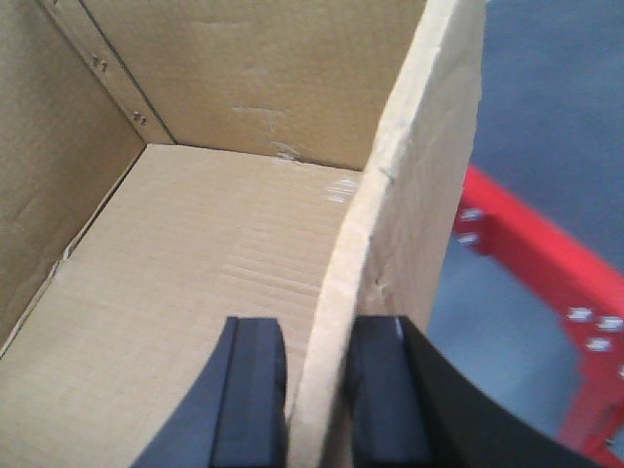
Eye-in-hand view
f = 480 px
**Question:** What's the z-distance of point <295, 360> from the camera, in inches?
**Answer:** about 11.2 in

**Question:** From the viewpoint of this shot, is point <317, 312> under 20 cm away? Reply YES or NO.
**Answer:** YES

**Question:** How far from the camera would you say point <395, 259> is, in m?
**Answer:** about 0.131 m

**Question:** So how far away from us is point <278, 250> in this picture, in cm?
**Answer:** about 33.2 cm

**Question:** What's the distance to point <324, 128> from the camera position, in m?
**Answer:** about 0.327 m

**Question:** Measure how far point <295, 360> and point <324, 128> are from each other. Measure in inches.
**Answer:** about 6.0 in

